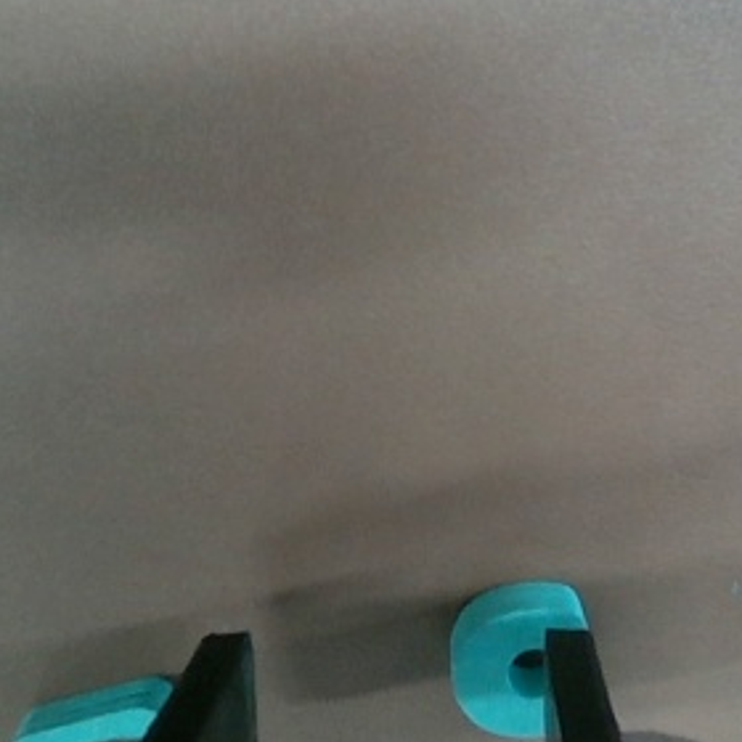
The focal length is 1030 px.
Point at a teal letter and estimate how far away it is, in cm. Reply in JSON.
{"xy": [515, 653], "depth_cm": 16.0}
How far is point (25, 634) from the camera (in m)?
0.163
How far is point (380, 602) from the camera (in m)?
0.166
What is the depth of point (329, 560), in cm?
16.3
